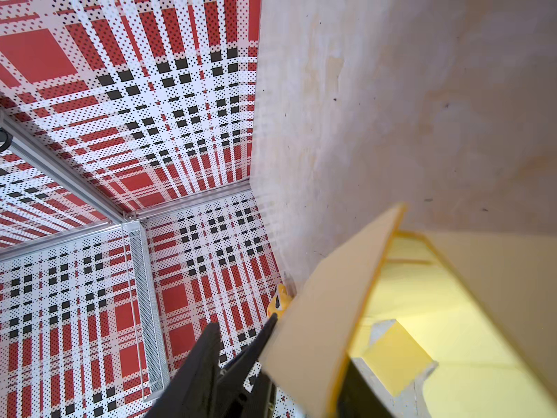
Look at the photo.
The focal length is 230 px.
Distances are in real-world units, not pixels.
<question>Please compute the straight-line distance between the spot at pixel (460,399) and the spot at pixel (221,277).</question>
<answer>69.1 centimeters</answer>
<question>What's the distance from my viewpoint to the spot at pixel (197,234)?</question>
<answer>82.3 centimeters</answer>
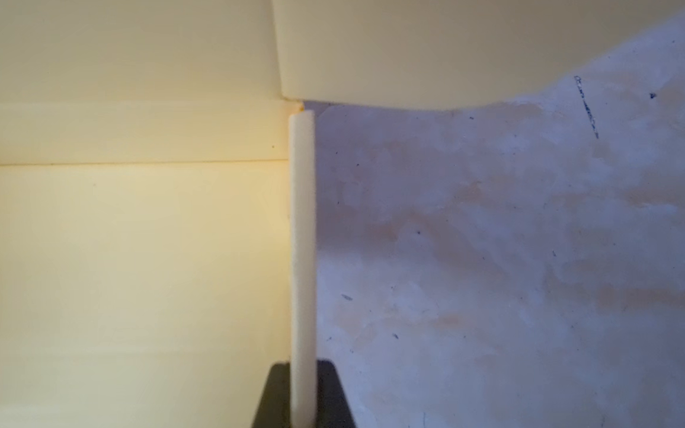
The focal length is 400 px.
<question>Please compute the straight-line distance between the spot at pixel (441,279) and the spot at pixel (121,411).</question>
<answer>17.9 centimeters</answer>
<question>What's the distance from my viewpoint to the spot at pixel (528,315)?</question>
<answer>23.8 centimeters</answer>
